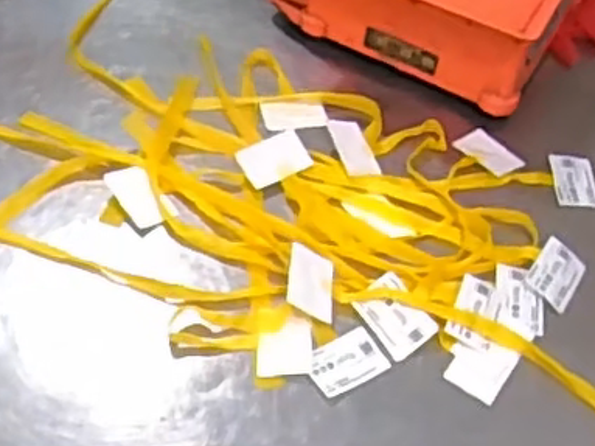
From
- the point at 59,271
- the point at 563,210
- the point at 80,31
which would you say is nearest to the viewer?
the point at 59,271

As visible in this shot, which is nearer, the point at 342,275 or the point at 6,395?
the point at 6,395

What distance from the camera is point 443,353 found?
0.691 meters

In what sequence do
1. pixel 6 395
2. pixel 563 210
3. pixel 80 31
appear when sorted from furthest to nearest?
1. pixel 80 31
2. pixel 563 210
3. pixel 6 395

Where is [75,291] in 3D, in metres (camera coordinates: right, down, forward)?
(-0.172, 0.053, 0.710)

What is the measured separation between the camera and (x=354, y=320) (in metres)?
0.701

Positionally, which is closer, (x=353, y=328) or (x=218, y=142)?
(x=353, y=328)

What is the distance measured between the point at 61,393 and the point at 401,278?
0.883 feet

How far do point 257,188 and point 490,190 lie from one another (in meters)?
0.210

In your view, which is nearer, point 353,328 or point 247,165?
point 353,328

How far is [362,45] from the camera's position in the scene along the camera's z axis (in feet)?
2.972

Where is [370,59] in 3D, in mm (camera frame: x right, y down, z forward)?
(75, -167, 917)

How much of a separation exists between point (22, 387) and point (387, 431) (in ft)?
0.853

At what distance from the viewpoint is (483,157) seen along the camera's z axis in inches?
33.17

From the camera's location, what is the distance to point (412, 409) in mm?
653

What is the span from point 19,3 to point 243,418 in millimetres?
546

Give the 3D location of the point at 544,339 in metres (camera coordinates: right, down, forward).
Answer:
(0.192, 0.091, 0.705)

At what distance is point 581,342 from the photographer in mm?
705

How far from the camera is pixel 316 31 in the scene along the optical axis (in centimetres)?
91.8

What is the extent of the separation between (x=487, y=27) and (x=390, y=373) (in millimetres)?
323

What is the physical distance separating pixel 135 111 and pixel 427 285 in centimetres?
32.7

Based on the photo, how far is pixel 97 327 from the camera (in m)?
0.692

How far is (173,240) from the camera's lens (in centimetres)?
74.9
